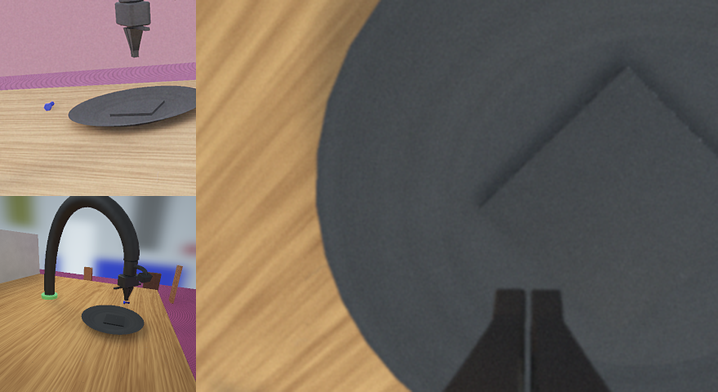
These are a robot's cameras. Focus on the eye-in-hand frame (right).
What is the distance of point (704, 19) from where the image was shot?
170 millimetres

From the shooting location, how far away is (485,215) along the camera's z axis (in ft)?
0.71

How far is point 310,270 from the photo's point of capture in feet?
0.85

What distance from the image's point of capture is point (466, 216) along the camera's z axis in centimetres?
22.6

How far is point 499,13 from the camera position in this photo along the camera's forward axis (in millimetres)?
179

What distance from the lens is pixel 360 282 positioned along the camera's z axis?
0.769ft

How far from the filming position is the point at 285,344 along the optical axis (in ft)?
0.93

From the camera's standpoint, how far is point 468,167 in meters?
0.22
